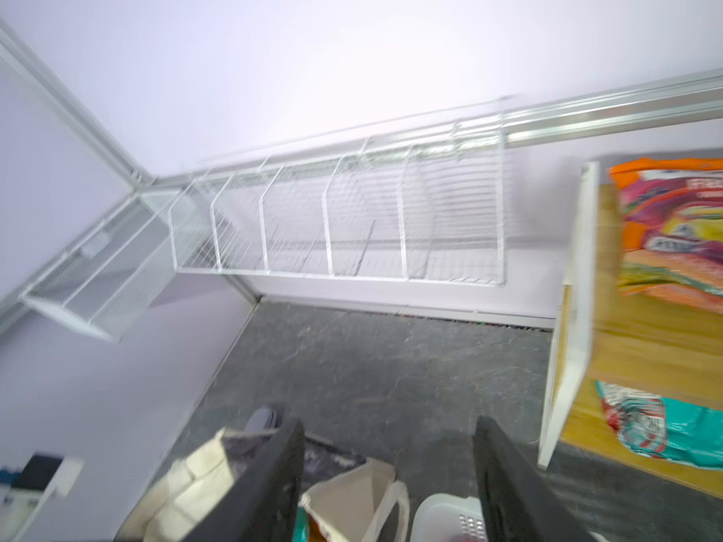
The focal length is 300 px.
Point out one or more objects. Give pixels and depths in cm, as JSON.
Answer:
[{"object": "little shelf", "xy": [682, 347], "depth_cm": 18.6}, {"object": "orange packet", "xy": [719, 235], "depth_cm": 18.7}]

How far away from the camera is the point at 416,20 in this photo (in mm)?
311

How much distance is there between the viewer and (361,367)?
2.181ft

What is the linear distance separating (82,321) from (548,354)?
78.2 centimetres

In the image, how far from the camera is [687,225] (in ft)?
0.65

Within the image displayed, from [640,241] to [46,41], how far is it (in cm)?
85.7

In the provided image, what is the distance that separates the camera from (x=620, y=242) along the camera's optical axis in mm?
244

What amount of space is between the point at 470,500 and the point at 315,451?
0.22 metres

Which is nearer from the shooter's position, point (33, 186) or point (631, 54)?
point (631, 54)

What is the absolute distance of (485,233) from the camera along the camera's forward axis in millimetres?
493

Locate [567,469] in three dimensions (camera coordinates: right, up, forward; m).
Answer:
(0.300, -0.271, 0.425)

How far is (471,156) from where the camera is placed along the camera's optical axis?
1.281ft

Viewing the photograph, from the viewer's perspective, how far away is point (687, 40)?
0.24 metres

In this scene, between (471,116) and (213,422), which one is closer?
(471,116)

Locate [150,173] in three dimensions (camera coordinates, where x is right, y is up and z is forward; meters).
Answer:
(-0.459, 0.202, 0.707)

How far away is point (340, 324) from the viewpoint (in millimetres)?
763

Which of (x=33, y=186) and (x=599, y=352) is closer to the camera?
(x=599, y=352)

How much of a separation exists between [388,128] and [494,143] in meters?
0.15
